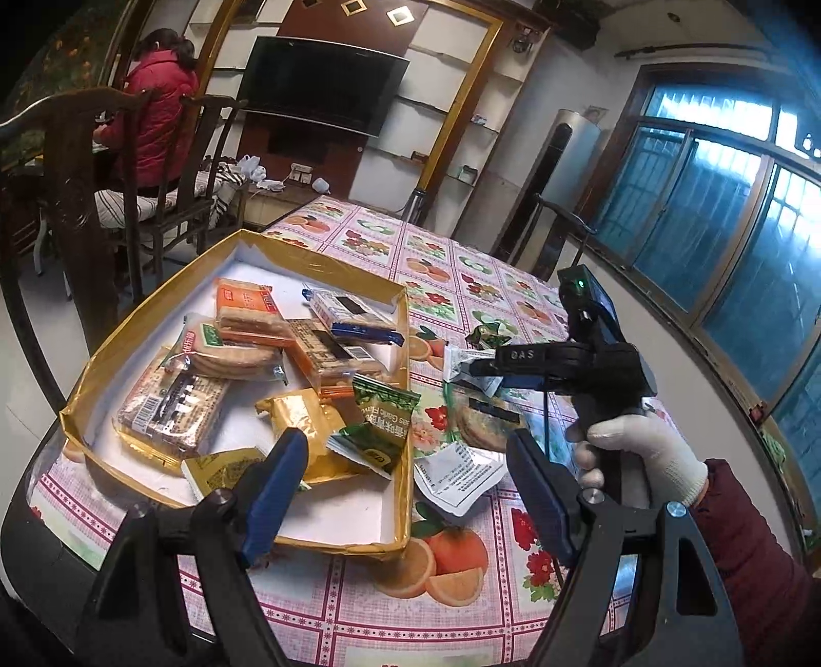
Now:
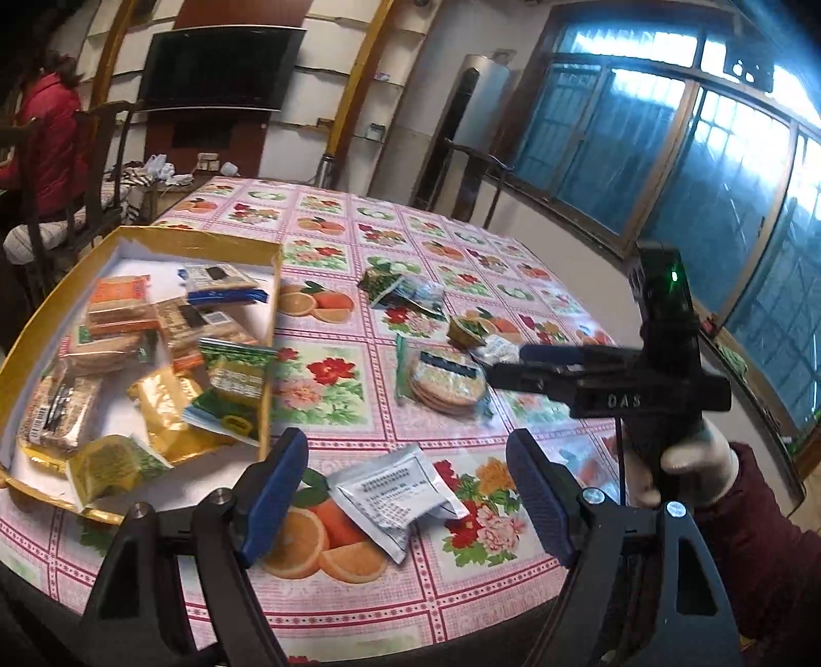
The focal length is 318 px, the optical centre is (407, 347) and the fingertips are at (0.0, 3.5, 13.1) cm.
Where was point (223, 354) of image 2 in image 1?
[376, 393]
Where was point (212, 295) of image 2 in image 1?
[355, 330]
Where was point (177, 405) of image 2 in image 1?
[319, 429]
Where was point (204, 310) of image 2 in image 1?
[343, 342]
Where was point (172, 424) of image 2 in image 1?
[312, 447]
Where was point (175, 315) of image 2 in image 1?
[313, 340]
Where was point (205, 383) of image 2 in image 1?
[351, 415]
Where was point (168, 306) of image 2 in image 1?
[299, 327]
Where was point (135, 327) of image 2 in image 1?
[268, 342]
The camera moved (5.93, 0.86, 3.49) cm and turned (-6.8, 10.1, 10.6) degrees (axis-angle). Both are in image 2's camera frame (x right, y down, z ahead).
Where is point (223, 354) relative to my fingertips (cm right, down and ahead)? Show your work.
In image 1: (376, 393)
Lens distortion: too large to triangulate
Estimated depth ≈ 17.0 cm
Right of the camera ≈ -11.2 cm
Down from the camera ≈ 0.4 cm
From the fingertips = (right, down, depth) - fingertips = (-11.2, 0.4, 17.0) - (0.0, 3.5, 13.1) = (-11.2, -3.1, 3.9) cm
Would closing now pinch that exact spot? no
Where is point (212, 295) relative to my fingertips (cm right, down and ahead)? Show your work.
In image 1: (355, 330)
Lens distortion: too large to triangulate
Estimated depth ≈ 21.1 cm
Right of the camera ≈ -15.2 cm
Down from the camera ≈ -4.0 cm
From the fingertips = (right, down, depth) - fingertips = (-15.2, -4.0, 21.1) - (0.0, 3.5, 13.1) = (-15.2, -7.5, 8.0) cm
Would closing now pinch that exact spot? no
